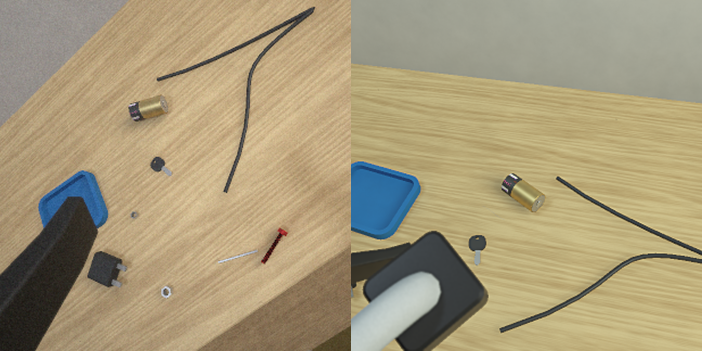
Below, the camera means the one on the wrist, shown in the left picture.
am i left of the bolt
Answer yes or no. Yes.
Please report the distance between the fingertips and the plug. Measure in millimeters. Something like 301 mm.
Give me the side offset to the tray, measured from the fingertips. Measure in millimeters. Around 222 mm to the left.
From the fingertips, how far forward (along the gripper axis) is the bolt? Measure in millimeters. Something like 107 mm.
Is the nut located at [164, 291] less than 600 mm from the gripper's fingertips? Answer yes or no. Yes.
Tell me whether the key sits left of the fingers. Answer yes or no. Yes.
